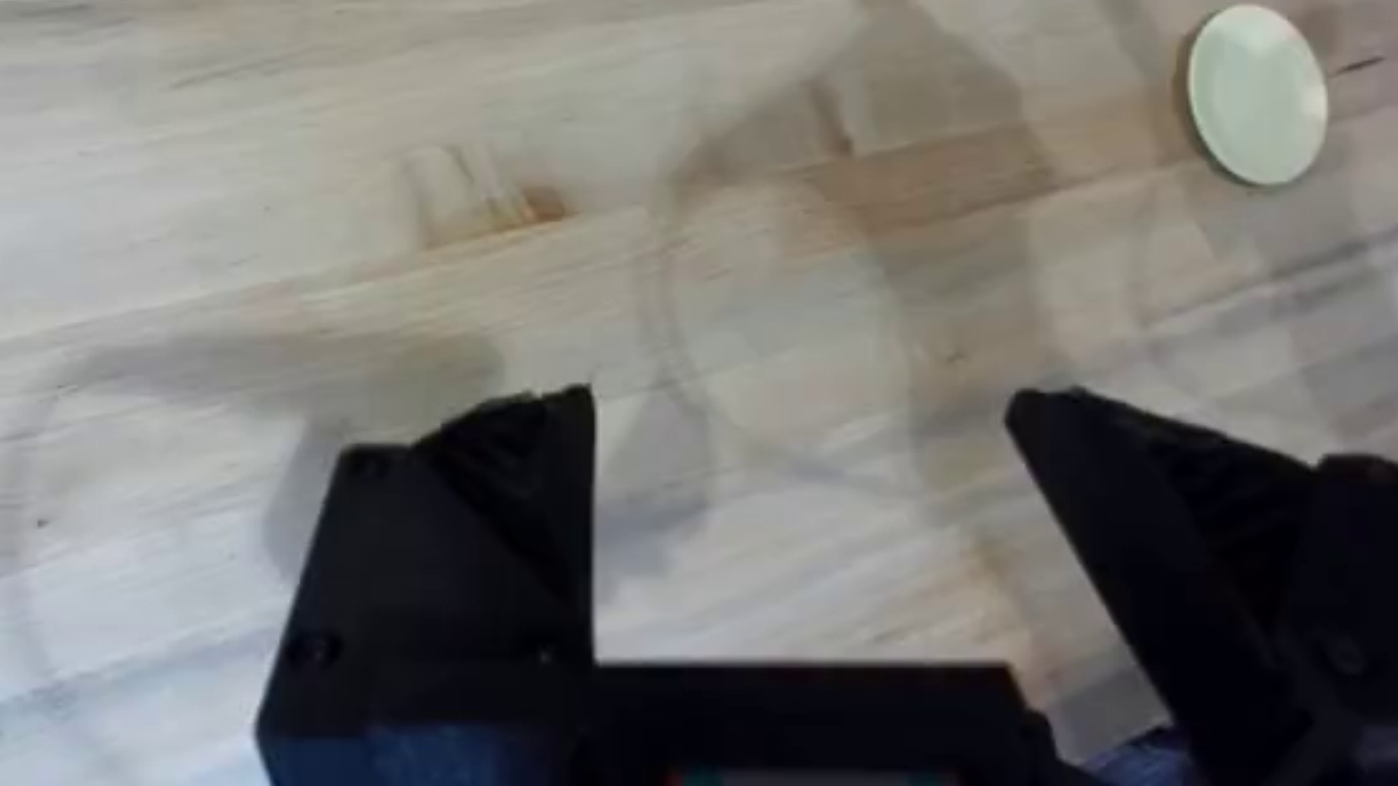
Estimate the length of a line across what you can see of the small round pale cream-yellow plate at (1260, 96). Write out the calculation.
Physical size ≈ 11.4 cm
Edges: (1256, 6), (1256, 182)
Apparent size = 182 - 6 = 176 px
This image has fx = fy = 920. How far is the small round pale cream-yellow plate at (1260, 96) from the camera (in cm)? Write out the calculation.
Distance from the camera = focal length * physical size / apparent size = 920 * 11.4 / 176 = 59.6 cm
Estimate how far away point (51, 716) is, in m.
0.366
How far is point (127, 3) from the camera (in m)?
0.393
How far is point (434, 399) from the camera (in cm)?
42.0
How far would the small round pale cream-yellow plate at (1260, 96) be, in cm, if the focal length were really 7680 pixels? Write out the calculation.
Distance from the camera = focal length * physical size / apparent size = 7680 * 11.4 / 176 = 497.5 cm
